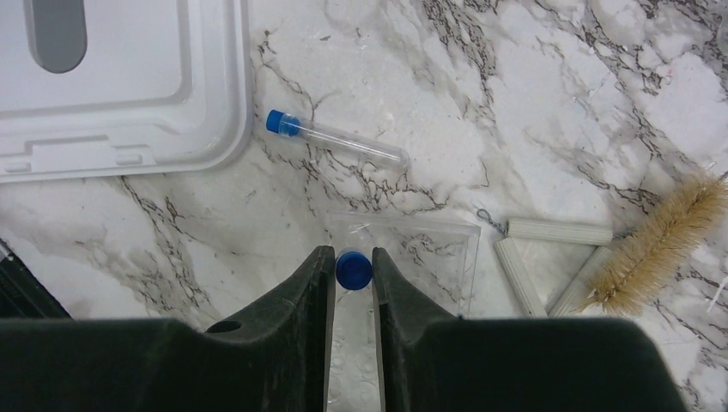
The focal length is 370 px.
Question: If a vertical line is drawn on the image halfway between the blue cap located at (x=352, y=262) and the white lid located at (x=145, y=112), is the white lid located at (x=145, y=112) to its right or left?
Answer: left

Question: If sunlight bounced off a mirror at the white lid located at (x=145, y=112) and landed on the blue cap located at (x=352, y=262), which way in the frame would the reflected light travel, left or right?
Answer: right

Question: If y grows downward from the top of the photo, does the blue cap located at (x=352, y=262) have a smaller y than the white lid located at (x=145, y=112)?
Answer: no

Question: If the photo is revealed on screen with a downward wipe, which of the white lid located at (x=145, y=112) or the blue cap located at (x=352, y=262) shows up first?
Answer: the white lid

